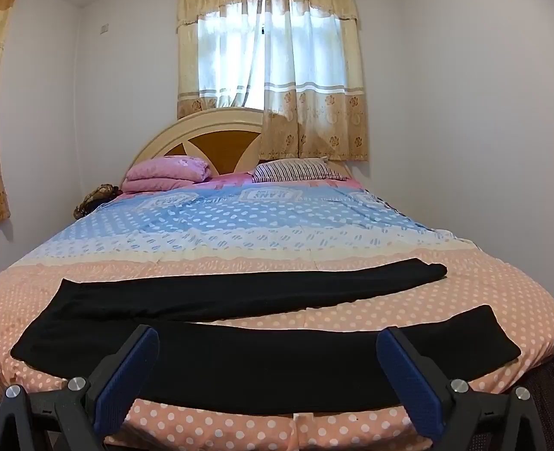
What distance is the spot at 124,109 from the camera at? Tell me briefly.
=> Maybe 1.84m.
In the actual world, the spot at 441,153 is how far from the spot at 203,64? Tell me briefly.
=> Straight line: 1.89m.
What distance is there between the spot at 124,109 and the spot at 213,219? Tell me briefly.
=> Roughly 1.70m in a straight line.
What's the depth to the spot at 277,139? Tell me briefly.
=> 1.92m.
Am I right that the spot at 203,64 is closer to the camera than the spot at 328,351, or not? Return a boolean.
=> false
What's the distance to the spot at 441,153 from the camera position? Tell me briefly.
=> About 1.58m.
What's the front-to-back distance from the spot at 213,219 to the spot at 252,138, relative to the camera? Tell me briefly.
=> Something like 0.98m.
